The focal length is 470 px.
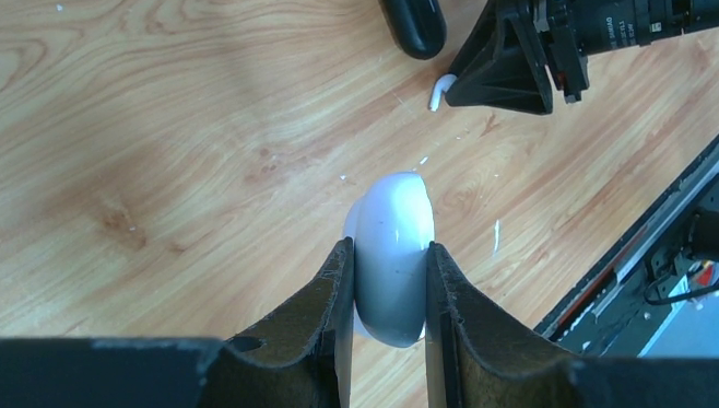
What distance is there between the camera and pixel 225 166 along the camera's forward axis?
0.298 meters

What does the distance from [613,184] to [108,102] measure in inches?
18.41

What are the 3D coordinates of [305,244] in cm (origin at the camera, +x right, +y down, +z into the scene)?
(-3.7, 2.8, 33.0)

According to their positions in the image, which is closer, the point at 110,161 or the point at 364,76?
the point at 110,161

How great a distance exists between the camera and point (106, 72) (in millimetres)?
263

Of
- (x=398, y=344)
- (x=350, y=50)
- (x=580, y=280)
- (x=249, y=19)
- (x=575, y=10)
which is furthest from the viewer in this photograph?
(x=580, y=280)

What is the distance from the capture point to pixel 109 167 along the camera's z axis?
0.270 m

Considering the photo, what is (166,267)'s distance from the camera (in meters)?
0.290

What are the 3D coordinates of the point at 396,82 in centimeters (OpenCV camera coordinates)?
(2.7, -9.0, 34.7)

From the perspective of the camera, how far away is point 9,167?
0.818 feet

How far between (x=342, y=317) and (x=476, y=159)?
31.7 centimetres

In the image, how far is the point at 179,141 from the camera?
0.284 meters

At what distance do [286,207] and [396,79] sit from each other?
0.123 m

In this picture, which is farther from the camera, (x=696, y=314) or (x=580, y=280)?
(x=696, y=314)

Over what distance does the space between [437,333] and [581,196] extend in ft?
1.370

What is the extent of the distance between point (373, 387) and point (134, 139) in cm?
24.6

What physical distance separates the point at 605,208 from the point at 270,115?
1.220ft

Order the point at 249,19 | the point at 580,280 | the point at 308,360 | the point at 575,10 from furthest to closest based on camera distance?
the point at 580,280
the point at 249,19
the point at 575,10
the point at 308,360

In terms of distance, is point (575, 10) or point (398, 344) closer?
point (398, 344)

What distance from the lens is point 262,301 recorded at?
0.320 m

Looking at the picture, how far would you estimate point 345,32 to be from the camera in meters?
0.324

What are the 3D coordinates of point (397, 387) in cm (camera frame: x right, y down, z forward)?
(3.1, 14.8, 38.2)

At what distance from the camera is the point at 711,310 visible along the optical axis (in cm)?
62.7
